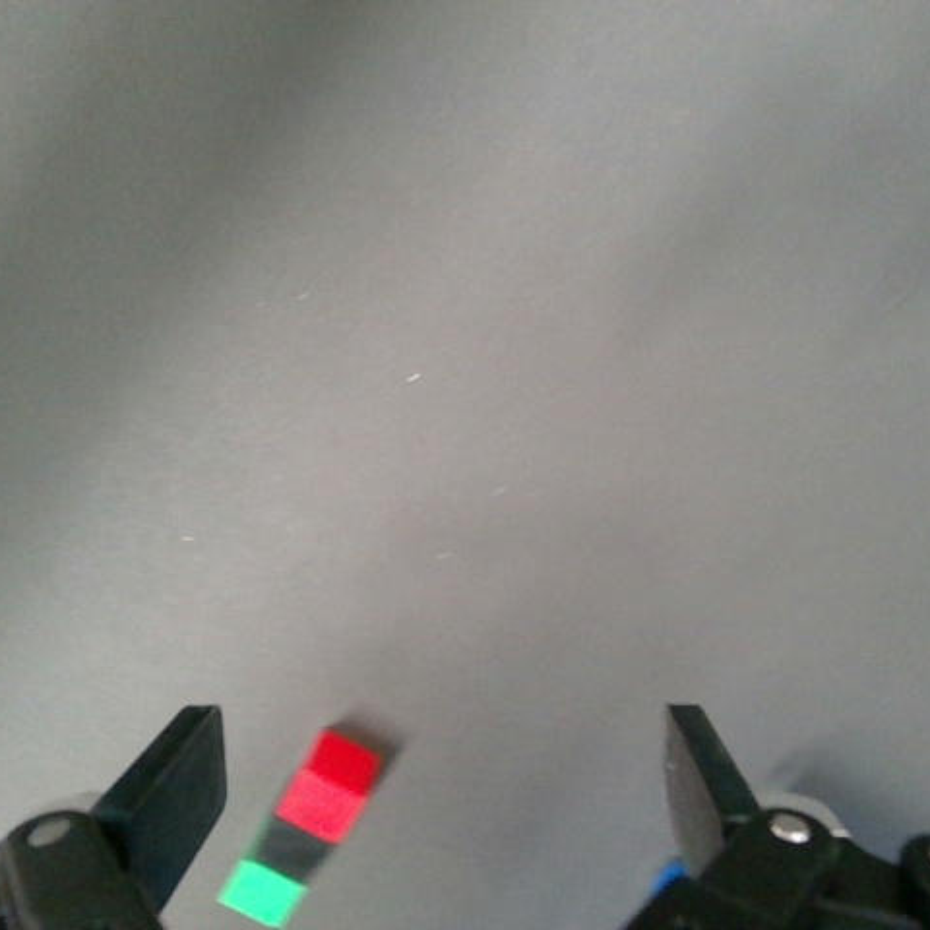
Prompt: Would a 2 centimetres slot accommodate the red cube at column 324, row 803 widthwise? Yes or no?
Response: No

Prompt: i need the depth for the green cube at column 260, row 892
Round it. Say it as you would aloud.
Response: Forty centimetres

